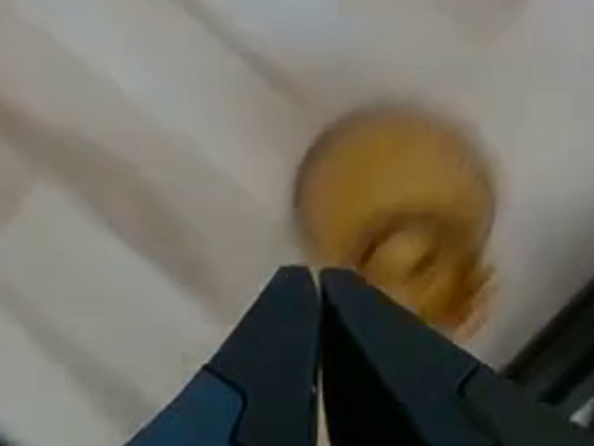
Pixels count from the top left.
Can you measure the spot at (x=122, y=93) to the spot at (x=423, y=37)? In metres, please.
0.105
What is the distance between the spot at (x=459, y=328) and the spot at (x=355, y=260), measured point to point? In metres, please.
0.042
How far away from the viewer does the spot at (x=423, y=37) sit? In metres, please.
0.257
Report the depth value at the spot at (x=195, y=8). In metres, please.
0.263
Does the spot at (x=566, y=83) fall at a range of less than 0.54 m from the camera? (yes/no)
yes
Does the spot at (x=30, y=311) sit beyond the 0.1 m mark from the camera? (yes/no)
yes
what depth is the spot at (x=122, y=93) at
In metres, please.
0.271
